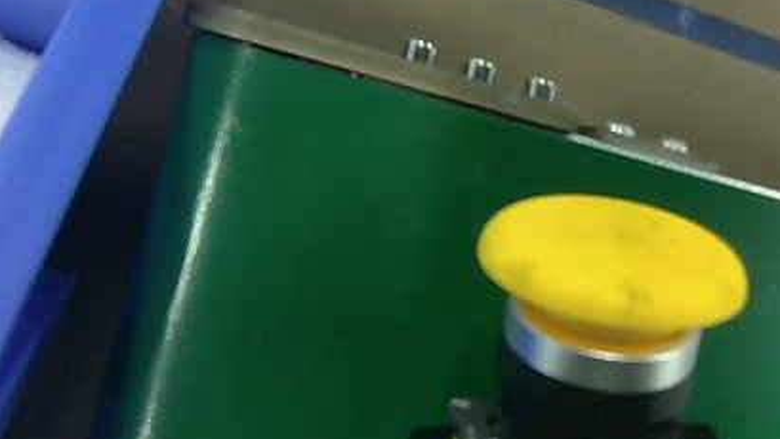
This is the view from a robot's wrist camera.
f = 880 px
### In photo terms, if a rope tied to the yellow button located at [615, 271] is pulled leftwards, does the yellow button located at [615, 271] move away from the centre or toward the centre?
A. toward the centre
B. away from the centre
A.

### Ignoring the half of the frame that the yellow button located at [615, 271] is missing from, which half remains to look at, left or right?
A. left
B. right
B.

